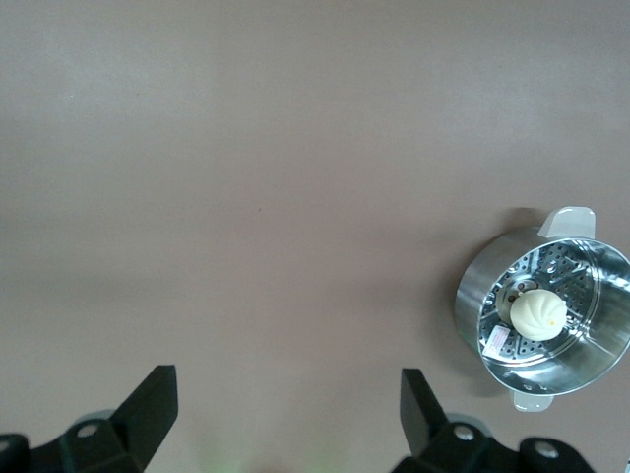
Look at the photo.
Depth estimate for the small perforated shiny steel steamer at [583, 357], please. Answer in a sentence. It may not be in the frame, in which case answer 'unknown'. The small perforated shiny steel steamer at [583, 357] sits about 56.7 cm away.
